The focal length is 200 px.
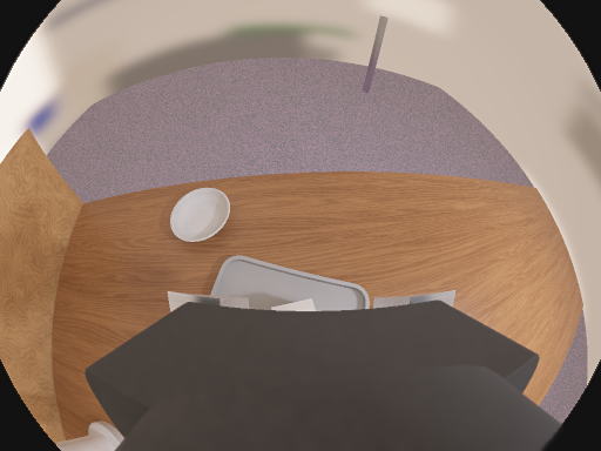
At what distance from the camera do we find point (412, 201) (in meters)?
0.363

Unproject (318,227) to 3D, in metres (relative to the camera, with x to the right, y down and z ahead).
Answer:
(0.028, 0.003, 0.314)

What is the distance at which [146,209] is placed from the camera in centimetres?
30.6

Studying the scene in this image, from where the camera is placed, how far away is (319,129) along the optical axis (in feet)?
5.171

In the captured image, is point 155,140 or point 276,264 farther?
point 155,140

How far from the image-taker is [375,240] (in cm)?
30.9

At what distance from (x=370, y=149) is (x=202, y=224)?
1514mm

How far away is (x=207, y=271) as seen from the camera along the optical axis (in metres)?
0.261

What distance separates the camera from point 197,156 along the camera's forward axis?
131.0 centimetres

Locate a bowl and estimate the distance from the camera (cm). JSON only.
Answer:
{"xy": [200, 214], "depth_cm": 30.5}

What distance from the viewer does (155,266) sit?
255 millimetres

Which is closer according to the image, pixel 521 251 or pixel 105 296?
pixel 105 296

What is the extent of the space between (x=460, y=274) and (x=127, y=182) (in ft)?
6.183

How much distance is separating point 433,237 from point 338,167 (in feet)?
3.589

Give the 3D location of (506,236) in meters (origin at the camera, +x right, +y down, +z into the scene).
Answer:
(0.544, 0.029, 0.343)

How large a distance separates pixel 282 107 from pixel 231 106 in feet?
1.720

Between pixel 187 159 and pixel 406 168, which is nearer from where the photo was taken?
pixel 187 159

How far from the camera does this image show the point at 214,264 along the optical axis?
268 millimetres
